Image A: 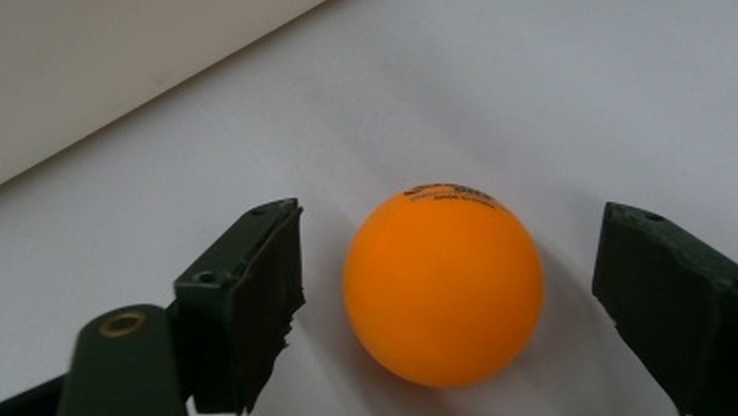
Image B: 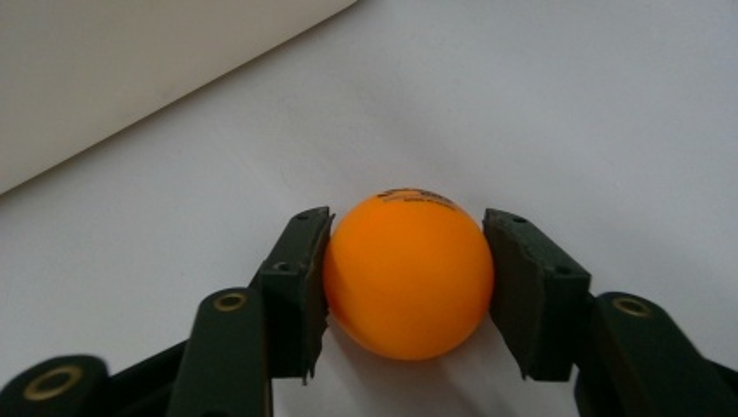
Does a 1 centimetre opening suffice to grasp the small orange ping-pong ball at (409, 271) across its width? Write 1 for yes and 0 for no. 0
